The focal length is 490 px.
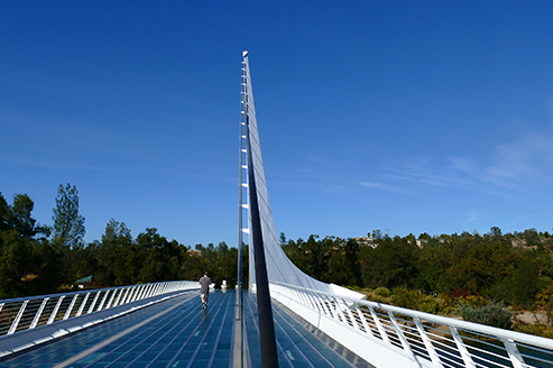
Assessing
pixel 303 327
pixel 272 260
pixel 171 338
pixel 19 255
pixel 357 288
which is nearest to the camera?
pixel 171 338

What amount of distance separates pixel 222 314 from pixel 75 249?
58798 millimetres

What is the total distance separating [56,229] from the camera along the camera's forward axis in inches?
2682

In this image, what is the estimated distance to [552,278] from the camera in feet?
183

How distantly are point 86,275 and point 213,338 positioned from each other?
7145 cm

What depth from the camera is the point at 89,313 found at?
14170mm

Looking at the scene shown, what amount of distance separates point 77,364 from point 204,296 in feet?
41.4

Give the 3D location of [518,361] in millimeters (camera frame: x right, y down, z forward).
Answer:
(1801, 1326, 3566)

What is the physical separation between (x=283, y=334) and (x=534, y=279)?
2055 inches

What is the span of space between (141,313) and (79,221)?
5557cm

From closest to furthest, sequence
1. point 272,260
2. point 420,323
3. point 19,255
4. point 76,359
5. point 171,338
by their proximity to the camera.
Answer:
point 420,323 < point 76,359 < point 171,338 < point 272,260 < point 19,255

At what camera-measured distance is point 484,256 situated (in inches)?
2520

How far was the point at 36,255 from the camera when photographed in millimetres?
44755

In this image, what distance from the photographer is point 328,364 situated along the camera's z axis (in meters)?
7.76

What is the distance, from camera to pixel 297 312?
18.1 metres

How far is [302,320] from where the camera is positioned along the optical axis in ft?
52.7

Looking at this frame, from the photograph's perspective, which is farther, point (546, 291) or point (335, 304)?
point (546, 291)

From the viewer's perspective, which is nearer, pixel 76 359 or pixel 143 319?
pixel 76 359

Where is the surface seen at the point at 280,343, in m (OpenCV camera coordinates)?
(0.10, 3.35, 10.11)

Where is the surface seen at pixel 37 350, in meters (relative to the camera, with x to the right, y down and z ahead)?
(-4.48, 3.14, 9.18)

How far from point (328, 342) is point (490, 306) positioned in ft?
102

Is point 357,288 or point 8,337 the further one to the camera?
point 357,288

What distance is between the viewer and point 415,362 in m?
5.93
